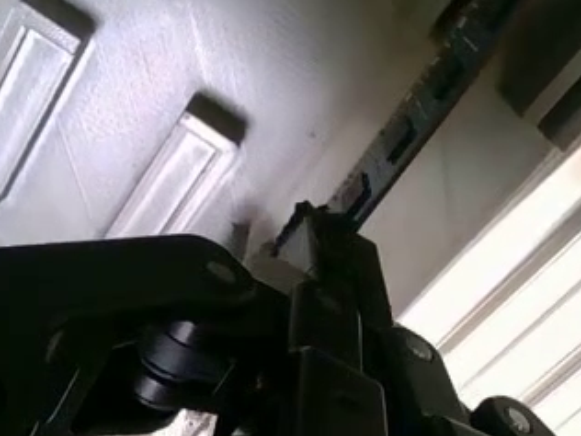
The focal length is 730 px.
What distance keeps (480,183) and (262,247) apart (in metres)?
0.07

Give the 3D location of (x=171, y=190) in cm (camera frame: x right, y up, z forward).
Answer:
(-3.3, 0.7, 20.5)

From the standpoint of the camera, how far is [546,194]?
218 millimetres

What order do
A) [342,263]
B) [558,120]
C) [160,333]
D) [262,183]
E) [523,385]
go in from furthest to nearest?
[523,385], [262,183], [558,120], [342,263], [160,333]

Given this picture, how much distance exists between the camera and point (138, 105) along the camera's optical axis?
7.92 inches

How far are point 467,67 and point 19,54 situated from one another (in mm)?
113

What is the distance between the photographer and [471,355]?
244mm

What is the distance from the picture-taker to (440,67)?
0.530 ft

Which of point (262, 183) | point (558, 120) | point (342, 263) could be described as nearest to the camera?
point (342, 263)

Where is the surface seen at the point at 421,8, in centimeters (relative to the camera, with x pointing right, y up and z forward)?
(3.3, 5.3, 19.0)

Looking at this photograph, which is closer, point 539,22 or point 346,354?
point 346,354

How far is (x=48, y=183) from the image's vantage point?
211mm

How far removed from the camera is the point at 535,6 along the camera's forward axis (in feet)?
0.62

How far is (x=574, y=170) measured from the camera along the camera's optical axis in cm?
21.5

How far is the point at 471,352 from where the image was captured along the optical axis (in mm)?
243

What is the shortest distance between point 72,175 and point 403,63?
0.318 feet

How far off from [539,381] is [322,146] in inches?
4.61

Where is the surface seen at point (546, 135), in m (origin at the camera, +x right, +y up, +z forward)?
(0.065, 0.021, 0.185)

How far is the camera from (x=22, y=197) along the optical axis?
0.21 m

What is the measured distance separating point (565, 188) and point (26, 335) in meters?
0.18

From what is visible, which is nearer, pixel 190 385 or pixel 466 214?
pixel 190 385

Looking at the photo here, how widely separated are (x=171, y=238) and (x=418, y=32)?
0.349 ft

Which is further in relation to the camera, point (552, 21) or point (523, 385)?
point (523, 385)
